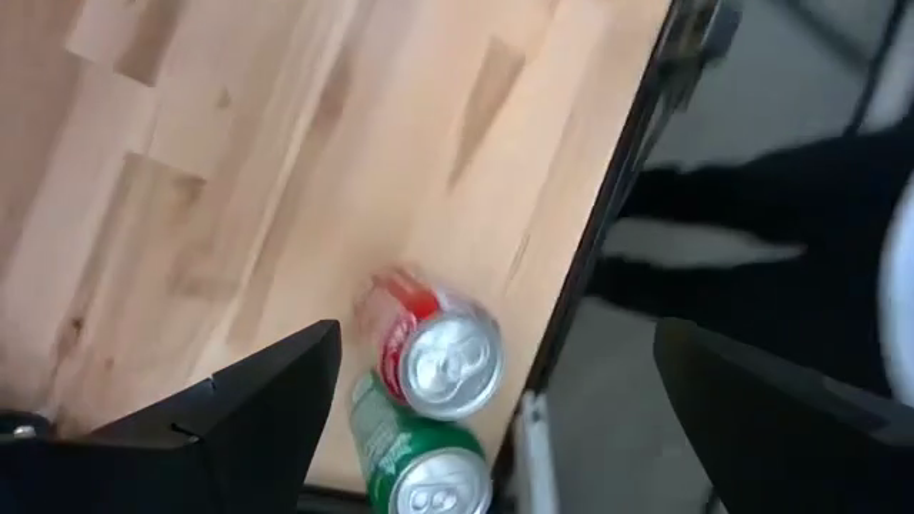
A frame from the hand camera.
Measured at the fingertips, my distance to the red can near [436, 350] is 4.4 inches.
